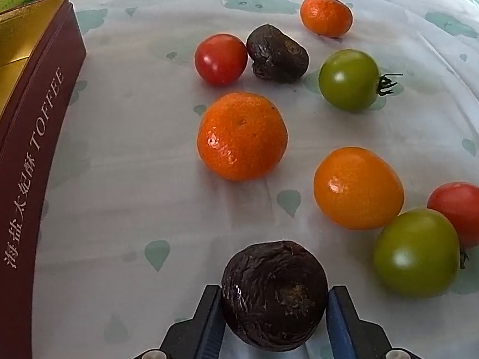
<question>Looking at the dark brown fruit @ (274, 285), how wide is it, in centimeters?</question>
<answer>3.6 cm or so.</answer>
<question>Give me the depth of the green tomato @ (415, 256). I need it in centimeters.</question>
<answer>About 11.6 cm from the camera.</answer>
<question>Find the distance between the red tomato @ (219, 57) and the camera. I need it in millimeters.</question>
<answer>Around 169 mm.</answer>
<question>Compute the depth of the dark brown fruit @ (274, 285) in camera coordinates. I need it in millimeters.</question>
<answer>106 mm, roughly.</answer>
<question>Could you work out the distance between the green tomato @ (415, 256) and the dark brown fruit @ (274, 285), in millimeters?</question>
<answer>~54 mm</answer>
